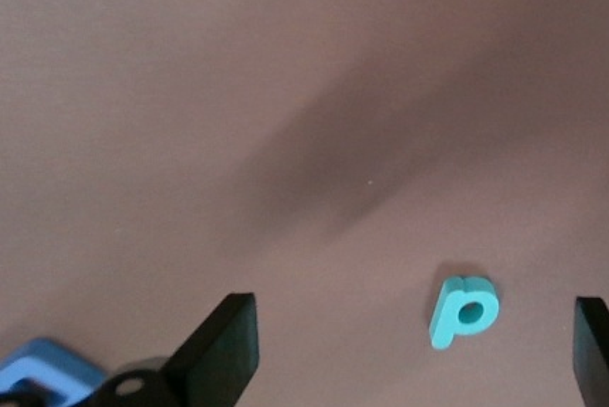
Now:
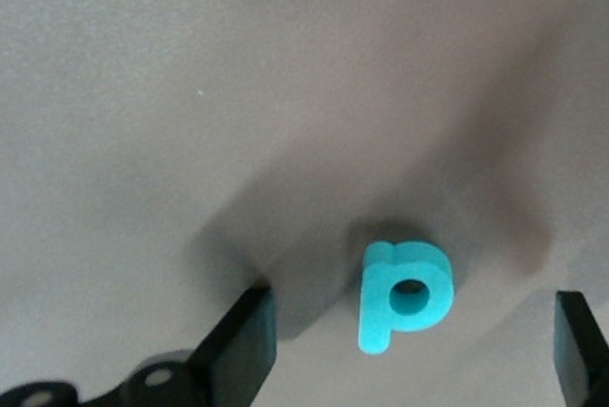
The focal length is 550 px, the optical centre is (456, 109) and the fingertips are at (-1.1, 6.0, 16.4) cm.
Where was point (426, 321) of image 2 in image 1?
[478, 328]
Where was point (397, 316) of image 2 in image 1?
[460, 325]
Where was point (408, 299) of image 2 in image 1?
[470, 314]
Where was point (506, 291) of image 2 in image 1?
[538, 304]
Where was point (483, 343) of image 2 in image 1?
[519, 344]
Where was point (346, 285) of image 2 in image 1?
[427, 303]
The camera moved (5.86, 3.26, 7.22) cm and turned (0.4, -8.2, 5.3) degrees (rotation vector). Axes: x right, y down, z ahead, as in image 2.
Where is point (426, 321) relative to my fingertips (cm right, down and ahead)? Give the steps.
Match in image 1: (478, 328)
Lens distortion: small
Corrected for the turn = (478, 328) rotated by (-0.4, 8.2, -5.3) degrees = (579, 330)
Shift in x = 579 - 426 = 153 px
Pixels from centre = 579 - 456 = 123 px
Depth = (focal length · move right - pixels from centre · move ahead) / shift = (550 · 5.86 - 123 · 7.22) / 153 = (3223 - 888.06) / 153 = 2334.94 / 153 = 15.3 cm
Right of the camera = (x - centre x) · depth / focal length = (426 - 456) · 15.3 / 550 = -0.8 cm
Down from the camera = (y - centre y) · depth / focal length = (321 - 109) · 15.3 / 550 = 5.9 cm
From the fingertips = (right, down, depth) - fingertips = (-0.8, 5.9, 15.3) - (-1.1, 6.0, 16.4) = (0.3, -0.1, -1.1) cm
Between the fingers? yes
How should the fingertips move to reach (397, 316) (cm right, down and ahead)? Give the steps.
Match in image 1: (460, 325)
Lens distortion: small
Corrected for the turn = (460, 325) rotated by (-0.4, 8.2, -5.3) degrees = (560, 328)
Shift in x = 560 - 397 = 163 px
Pixels from centre = 560 - 456 = 104 px
Depth = (focal length · move right - pixels from centre · move ahead) / shift = (550 · 5.86 - 104 · 7.22) / 163 = (3223 - 750.88) / 163 = 2472.12 / 163 = 15.2 cm
Right of the camera = (x - centre x) · depth / focal length = (397 - 456) · 15.2 / 550 = -1.6 cm
Down from the camera = (y - centre y) · depth / focal length = (316 - 109) · 15.2 / 550 = 5.7 cm
From the fingertips = (right, down, depth) - fingertips = (-1.6, 5.7, 15.2) - (-1.1, 6.0, 16.4) = (-0.5, -0.3, -1.2) cm
Between the fingers? yes
